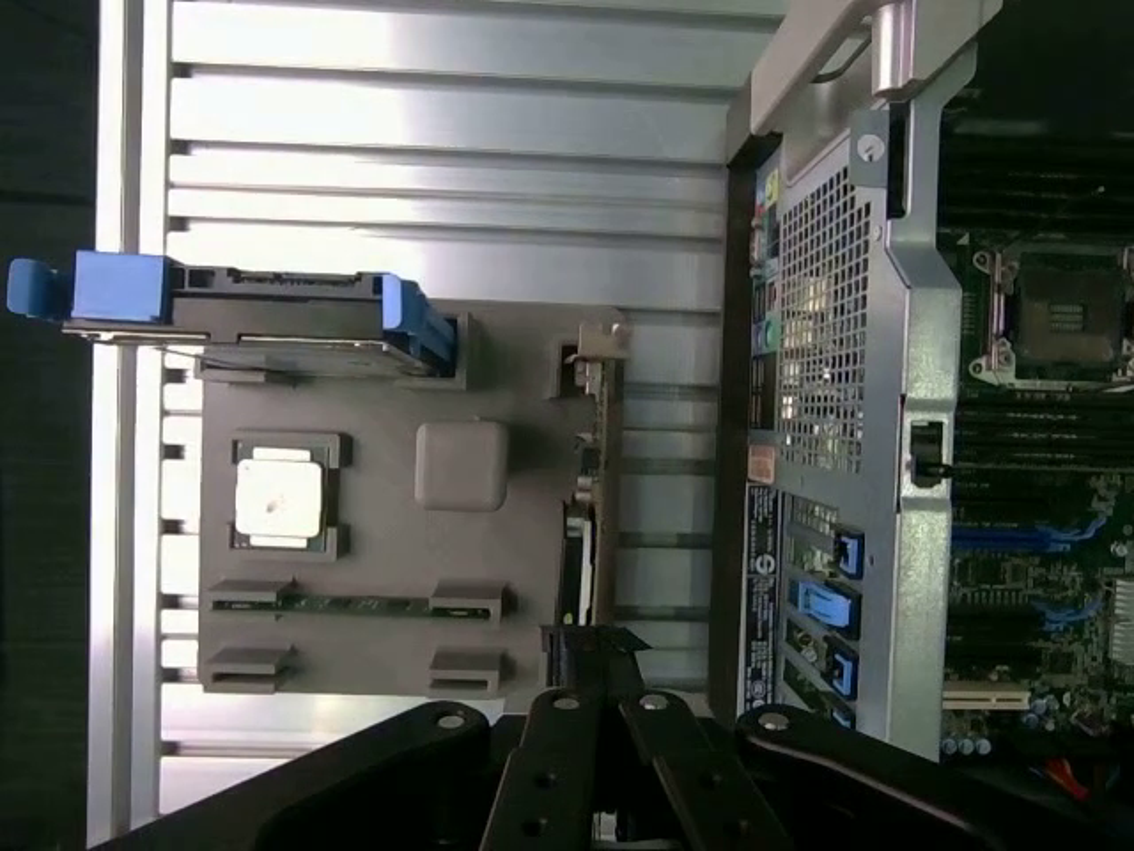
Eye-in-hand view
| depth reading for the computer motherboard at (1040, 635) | 364 mm |
